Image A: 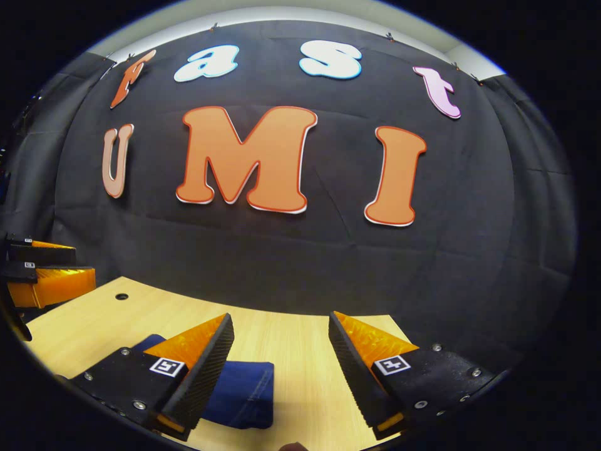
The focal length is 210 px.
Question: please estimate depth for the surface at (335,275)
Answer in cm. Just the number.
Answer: 61.7

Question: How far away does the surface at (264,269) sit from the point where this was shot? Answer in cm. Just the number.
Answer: 60.8

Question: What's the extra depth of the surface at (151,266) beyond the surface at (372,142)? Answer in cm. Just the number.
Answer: 10.0

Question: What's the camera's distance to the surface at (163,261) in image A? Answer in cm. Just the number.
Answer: 60.0

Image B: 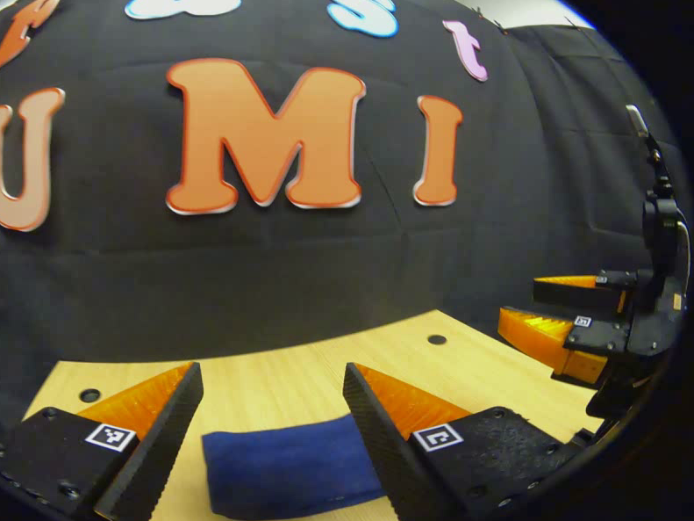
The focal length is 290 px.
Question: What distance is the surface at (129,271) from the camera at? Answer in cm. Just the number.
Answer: 38.2

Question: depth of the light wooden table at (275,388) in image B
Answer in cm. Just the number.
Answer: 46.6

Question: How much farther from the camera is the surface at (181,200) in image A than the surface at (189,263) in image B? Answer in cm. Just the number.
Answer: 9.7

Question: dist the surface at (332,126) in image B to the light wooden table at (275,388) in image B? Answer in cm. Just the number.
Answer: 55.0

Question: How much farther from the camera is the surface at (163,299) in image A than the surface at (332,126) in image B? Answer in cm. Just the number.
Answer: 14.3

